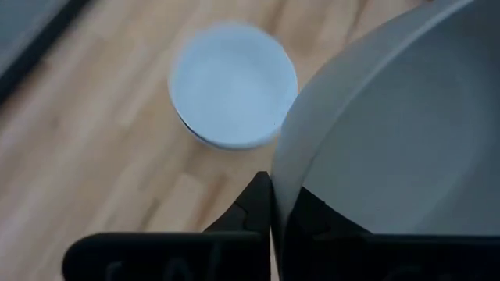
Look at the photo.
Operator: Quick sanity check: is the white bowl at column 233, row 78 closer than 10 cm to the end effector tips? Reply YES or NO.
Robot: NO
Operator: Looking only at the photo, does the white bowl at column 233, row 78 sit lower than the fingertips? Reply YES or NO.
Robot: NO
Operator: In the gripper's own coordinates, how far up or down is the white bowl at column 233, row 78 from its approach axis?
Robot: up by 2.2 cm
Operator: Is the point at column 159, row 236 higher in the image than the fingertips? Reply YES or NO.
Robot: NO
